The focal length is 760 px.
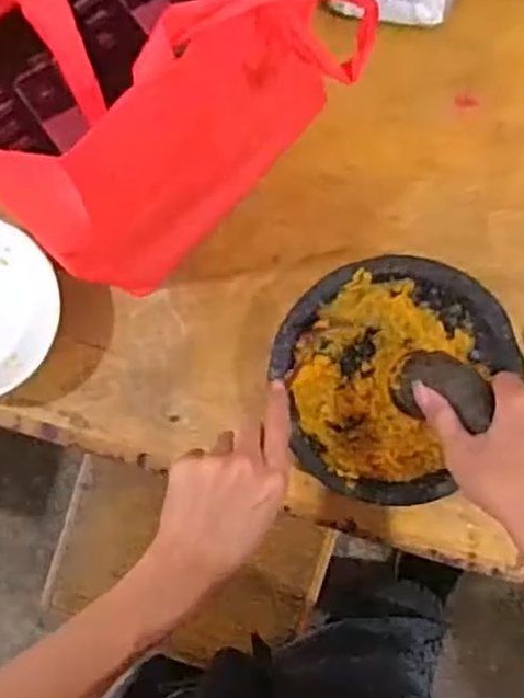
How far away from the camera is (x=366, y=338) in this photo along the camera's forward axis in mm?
666

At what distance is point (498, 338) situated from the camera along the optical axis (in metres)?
0.642

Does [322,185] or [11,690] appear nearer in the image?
[11,690]

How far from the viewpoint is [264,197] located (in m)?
0.703

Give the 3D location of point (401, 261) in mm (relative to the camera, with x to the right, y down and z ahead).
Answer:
(106, -64, 645)

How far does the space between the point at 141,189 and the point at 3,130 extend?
0.418 feet

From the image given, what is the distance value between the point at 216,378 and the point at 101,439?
0.115 metres

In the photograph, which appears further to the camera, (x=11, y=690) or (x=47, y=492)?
(x=47, y=492)

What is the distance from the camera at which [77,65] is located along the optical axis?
1.627 feet

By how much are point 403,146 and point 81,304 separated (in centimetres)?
31.3

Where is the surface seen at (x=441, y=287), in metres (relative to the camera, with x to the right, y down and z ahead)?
(0.138, -0.043, 0.648)

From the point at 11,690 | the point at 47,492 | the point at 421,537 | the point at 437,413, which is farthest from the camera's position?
the point at 47,492

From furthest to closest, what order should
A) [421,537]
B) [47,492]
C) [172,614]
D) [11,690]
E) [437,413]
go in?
[47,492] > [421,537] > [437,413] > [172,614] > [11,690]

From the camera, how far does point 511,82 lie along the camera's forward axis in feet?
2.375

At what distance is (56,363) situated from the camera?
64.5cm

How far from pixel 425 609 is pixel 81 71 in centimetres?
97.5

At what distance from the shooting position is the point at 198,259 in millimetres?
686

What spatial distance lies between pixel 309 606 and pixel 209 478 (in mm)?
441

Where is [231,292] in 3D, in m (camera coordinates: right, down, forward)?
(-0.030, -0.046, 0.686)

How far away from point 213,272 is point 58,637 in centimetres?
36.2

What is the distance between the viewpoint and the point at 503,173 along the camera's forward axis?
2.343 ft

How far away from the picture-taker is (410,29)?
2.367ft

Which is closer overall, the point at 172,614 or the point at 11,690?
the point at 11,690
